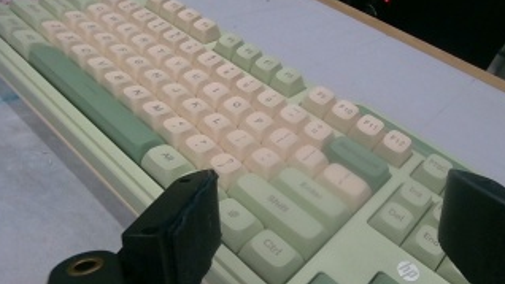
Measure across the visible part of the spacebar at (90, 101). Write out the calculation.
Physical span: about 1.8 cm
Endpoints: (82, 111), (103, 88)
Span in the image = sqrt((103 - 82)^2 + (111 - 88)^2) = 31 px
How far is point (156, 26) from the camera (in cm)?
25.1
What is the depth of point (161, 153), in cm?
16.9
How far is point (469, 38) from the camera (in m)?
1.532
